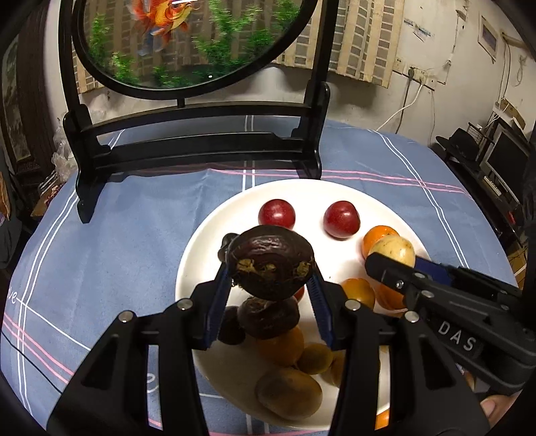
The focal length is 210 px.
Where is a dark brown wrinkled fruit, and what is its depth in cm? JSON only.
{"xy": [273, 265], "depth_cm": 9.4}
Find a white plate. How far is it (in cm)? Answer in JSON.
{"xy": [208, 228], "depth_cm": 18.9}
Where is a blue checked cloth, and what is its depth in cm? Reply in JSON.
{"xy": [101, 255], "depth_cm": 18.0}
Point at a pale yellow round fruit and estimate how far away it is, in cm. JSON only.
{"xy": [392, 250], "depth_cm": 15.6}
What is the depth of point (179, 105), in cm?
21.1
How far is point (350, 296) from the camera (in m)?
0.14
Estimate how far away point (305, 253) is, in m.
0.10
